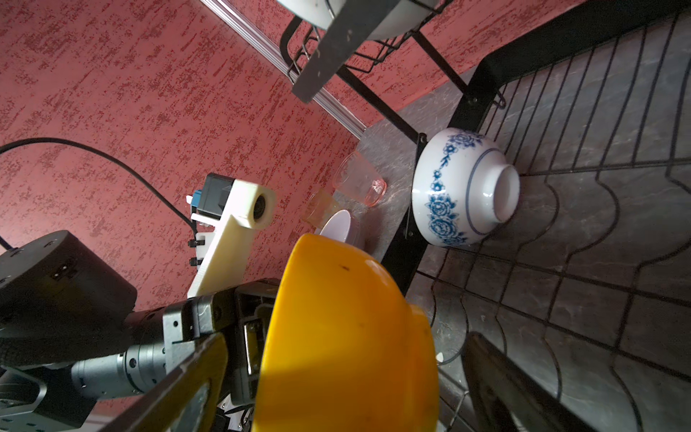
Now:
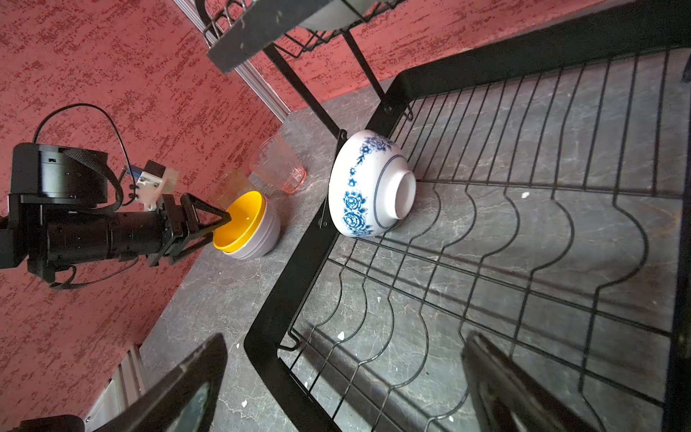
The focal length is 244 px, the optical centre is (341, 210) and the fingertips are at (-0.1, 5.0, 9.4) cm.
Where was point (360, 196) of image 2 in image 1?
[449, 200]
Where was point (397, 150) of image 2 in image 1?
[490, 144]
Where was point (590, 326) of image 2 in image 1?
out of view
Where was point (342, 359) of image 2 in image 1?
[443, 385]
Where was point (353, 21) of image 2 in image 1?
[424, 18]
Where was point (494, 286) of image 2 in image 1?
[667, 306]
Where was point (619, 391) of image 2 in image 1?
out of view
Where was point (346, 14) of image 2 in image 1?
[416, 13]
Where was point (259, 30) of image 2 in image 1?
[332, 54]
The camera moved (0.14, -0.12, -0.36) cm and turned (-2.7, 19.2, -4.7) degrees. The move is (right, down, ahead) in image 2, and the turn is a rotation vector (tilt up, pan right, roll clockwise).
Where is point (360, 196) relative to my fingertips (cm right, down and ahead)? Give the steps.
Match in image 1: (449, 200)
Lens distortion: small
Corrected for the turn = (449, 200) rotated by (2.7, -19.2, 4.7) degrees = (362, 195)
Disparity in x = 362 - 360 = 2 px, too small to triangulate
Depth by eye ≈ 23.3 cm
Right of the camera ≈ 1.9 cm
Down from the camera ≈ -1.2 cm
Offset = (right, down, depth) - fingertips = (1.9, -1.2, 23.3) - (-0.1, 5.0, 9.4) = (2.0, -6.2, 13.9) cm
Would closing now pinch that exact spot? no
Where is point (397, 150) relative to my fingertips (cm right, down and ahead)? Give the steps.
Match in image 1: (490, 144)
Lens distortion: small
Corrected for the turn = (490, 144) rotated by (2.7, -19.2, 4.7) degrees = (399, 149)
Disparity in x = 399 - 397 = 2 px, too small to triangulate
Depth by eye ≈ 25.3 cm
Right of the camera ≈ 5.8 cm
Down from the camera ≈ -5.8 cm
Offset = (right, down, depth) - fingertips = (5.8, -5.8, 25.3) - (-0.1, 5.0, 9.4) = (5.9, -10.8, 15.9) cm
Would closing now pinch that exact spot? no
